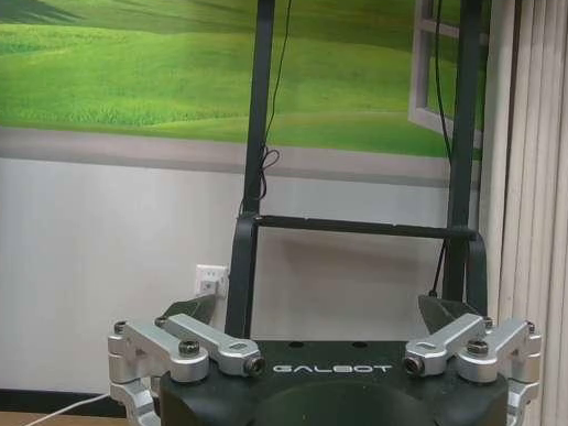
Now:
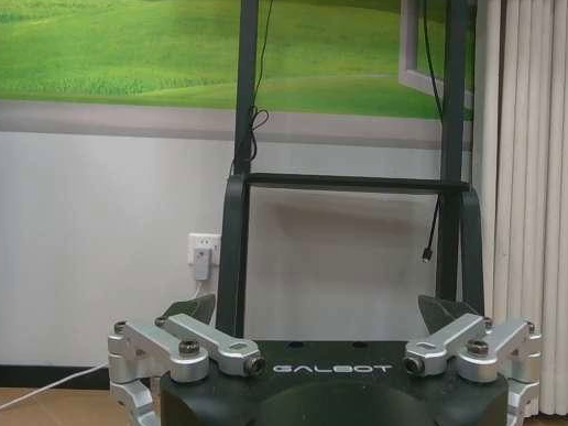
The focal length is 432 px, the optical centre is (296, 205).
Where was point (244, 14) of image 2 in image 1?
[258, 53]
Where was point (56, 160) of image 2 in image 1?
[68, 188]
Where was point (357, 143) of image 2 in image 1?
[365, 180]
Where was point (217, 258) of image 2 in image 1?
[223, 290]
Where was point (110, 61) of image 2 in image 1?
[124, 92]
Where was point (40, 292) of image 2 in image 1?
[47, 318]
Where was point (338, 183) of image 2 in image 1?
[347, 230]
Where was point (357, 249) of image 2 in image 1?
[362, 284]
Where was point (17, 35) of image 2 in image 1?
[33, 65]
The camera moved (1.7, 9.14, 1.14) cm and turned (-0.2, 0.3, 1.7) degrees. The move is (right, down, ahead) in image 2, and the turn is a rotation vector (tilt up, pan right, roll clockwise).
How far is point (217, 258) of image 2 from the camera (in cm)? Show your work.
Same point in image 1: (223, 290)
Lens distortion: small
Corrected for the turn = (223, 290) rotated by (0.2, -0.3, -1.7) degrees = (223, 291)
Disparity in y = 291 − 258 = 33 px
Pixels from centre = 291 − 205 = 86 px
Depth = (focal length × move down − pixels from centre × move ahead) ÷ disparity = (432 × 9.14 − 86 × 1.14) ÷ 33 = (3948.48 − 98.04) ÷ 33 = 3850.44 ÷ 33 = 116.7 cm
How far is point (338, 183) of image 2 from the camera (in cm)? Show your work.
Same point in image 1: (347, 230)
Lens distortion: small
Corrected for the turn = (347, 230) rotated by (0.2, -0.3, -1.7) degrees = (345, 227)
Disparity in y = 227 − 183 = 44 px
Pixels from centre = 227 − 205 = 22 px
Depth = (focal length × move down − pixels from centre × move ahead) ÷ disparity = (432 × 9.14 − 22 × 1.14) ÷ 44 = (3948.48 − 25.08) ÷ 44 = 3923.4 ÷ 44 = 89.2 cm
